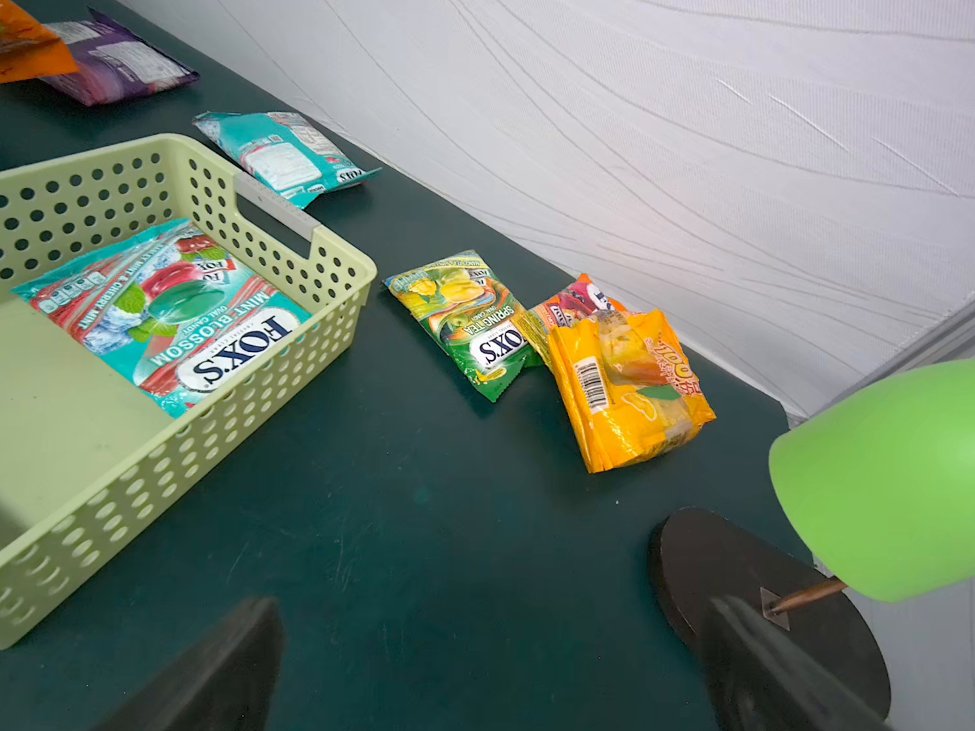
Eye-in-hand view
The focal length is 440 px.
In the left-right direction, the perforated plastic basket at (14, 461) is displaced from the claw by twenty-eight centimetres to the left.
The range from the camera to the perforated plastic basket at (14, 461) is twenty-six centimetres.
